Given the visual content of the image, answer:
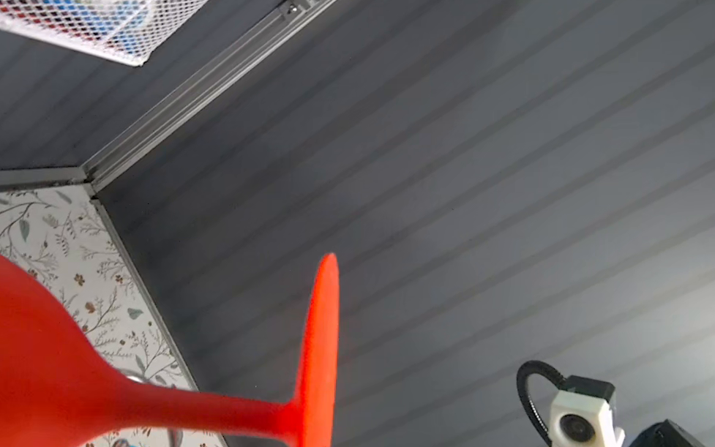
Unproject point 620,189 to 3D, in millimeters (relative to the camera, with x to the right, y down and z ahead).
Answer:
(329, -42, 685)

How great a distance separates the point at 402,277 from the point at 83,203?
1.632ft

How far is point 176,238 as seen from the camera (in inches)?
31.60

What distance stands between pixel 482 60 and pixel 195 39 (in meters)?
0.390

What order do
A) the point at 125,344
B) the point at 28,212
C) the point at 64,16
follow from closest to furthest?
1. the point at 64,16
2. the point at 28,212
3. the point at 125,344

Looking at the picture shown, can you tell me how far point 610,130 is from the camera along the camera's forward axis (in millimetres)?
679

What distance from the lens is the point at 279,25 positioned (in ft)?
2.329

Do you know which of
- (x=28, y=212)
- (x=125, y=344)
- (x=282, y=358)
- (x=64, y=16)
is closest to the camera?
(x=64, y=16)

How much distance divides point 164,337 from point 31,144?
32.8 centimetres

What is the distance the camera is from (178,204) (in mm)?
795

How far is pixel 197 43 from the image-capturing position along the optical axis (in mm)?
652

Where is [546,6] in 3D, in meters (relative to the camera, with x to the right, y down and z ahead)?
(0.238, -0.264, 0.673)

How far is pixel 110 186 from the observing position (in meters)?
0.815

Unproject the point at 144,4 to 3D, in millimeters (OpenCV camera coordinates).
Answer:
(-143, -137, 309)

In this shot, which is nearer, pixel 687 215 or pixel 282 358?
pixel 687 215

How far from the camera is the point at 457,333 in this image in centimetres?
74.1

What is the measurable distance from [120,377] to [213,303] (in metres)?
0.715

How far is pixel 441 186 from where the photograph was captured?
2.362 feet

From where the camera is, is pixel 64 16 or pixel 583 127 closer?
pixel 64 16

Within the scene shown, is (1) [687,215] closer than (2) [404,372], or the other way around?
(1) [687,215]

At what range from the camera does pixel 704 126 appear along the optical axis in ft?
2.172

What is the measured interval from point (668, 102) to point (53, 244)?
2.661ft

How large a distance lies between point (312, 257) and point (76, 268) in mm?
343
